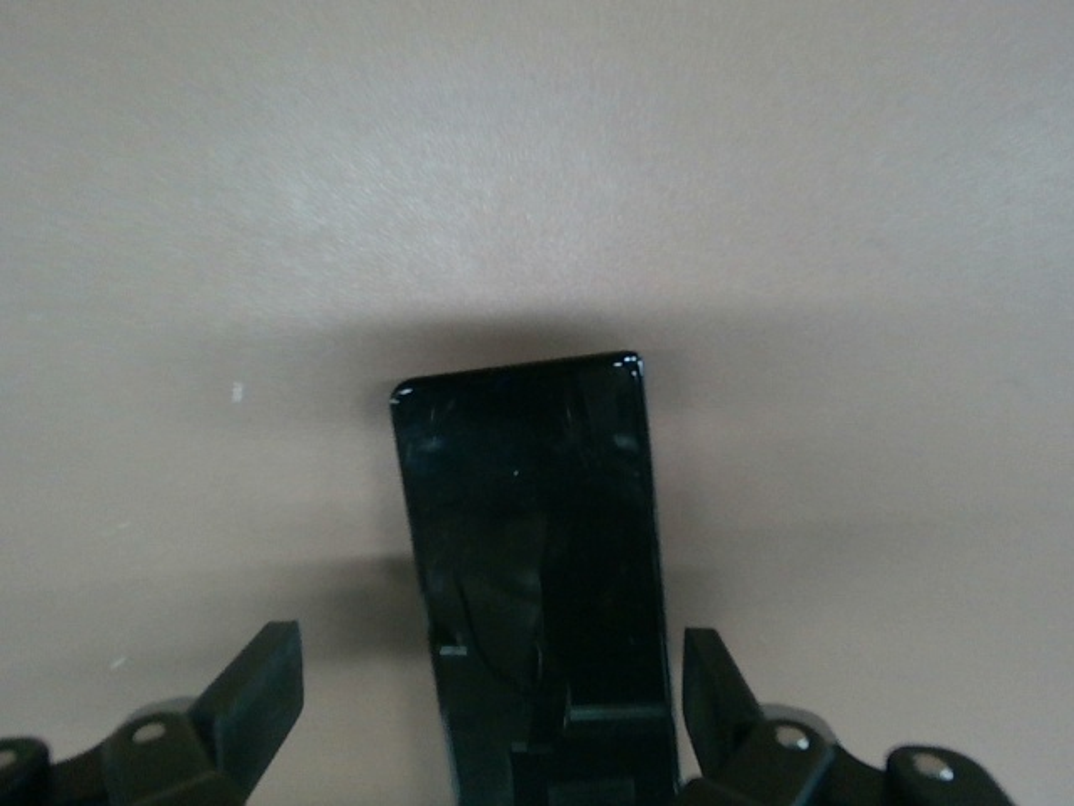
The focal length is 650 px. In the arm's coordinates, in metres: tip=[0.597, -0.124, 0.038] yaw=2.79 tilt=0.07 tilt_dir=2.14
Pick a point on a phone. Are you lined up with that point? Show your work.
Phone: at (529, 538)
Spot straight below the gripper: (498, 601)
Gap right in the image ≈ 0.009 m
Gap up in the image ≈ 0.018 m
Image right, in the arm's axes = (cos(yaw), sin(yaw)) = (cos(2.79), sin(2.79)) = (-0.939, 0.344)
Image up, in the arm's axes = (-sin(yaw), cos(yaw)) = (-0.344, -0.939)
Move = gap right × image right + gap up × image up = 0.009 × (-0.939, 0.344) + 0.018 × (-0.344, -0.939) = (-0.015, -0.014) m
Goal = tip + move = (0.597, -0.124) + (-0.015, -0.014) = (0.582, -0.138) m
Length of the move = √((-0.015)² + (-0.014)²) = 0.021 m
Lined up (within 0.02 m)? 0.021 ≥ 0.02, so no
